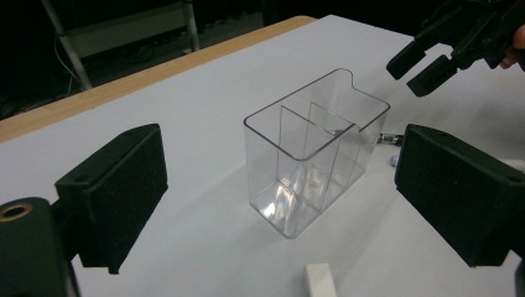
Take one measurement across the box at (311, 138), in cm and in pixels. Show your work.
Physical size: about 14.9 cm
Edge pixels: (249, 199), (360, 92)
Size in the image = sqrt((360 - 249)^2 + (199 - 92)^2) = 154 px
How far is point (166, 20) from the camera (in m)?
1.679
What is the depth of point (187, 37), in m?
2.128
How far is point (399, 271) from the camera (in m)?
0.217
